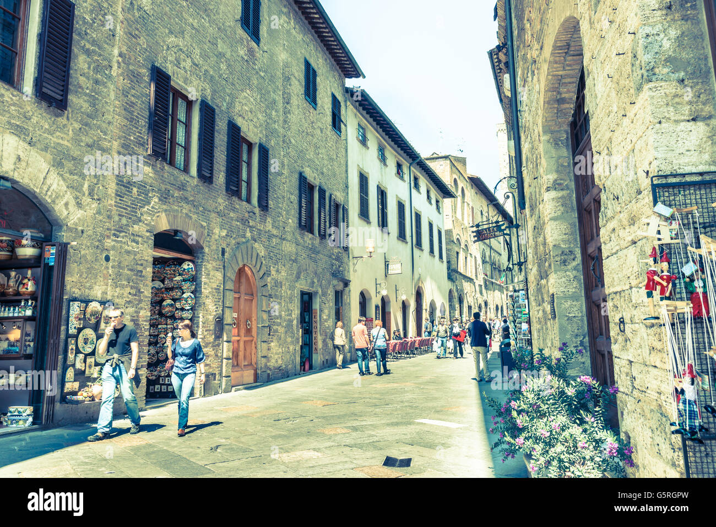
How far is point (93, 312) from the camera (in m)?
7.109
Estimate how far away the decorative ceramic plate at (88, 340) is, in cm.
696.1
